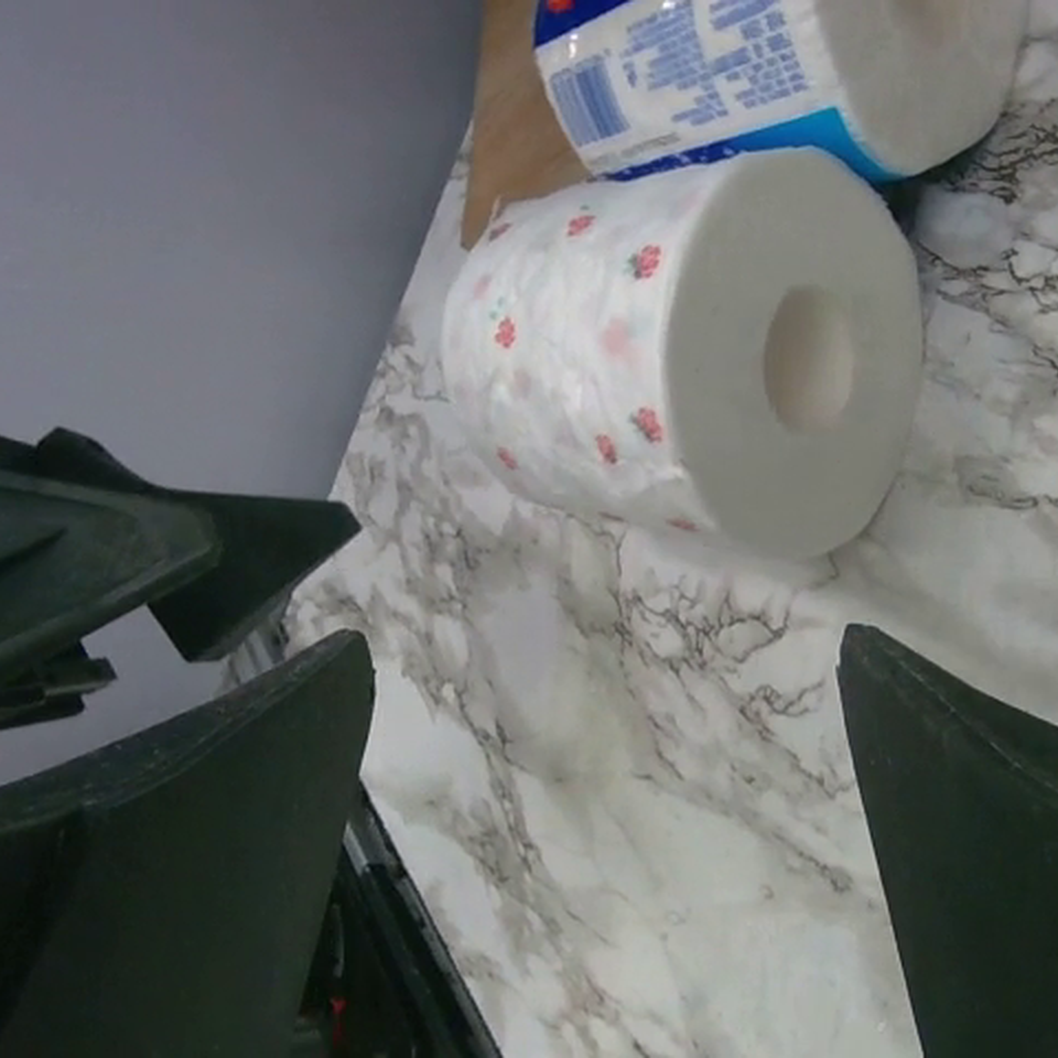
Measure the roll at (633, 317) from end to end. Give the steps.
Actual span ~ 15.0 cm
Edges: (458, 277), (918, 382)
Span in pixels = sqrt((918 - 458)**2 + (382 - 277)**2) = 472 px
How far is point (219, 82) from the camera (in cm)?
51.2
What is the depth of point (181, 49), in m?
0.496
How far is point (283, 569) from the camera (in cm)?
29.7
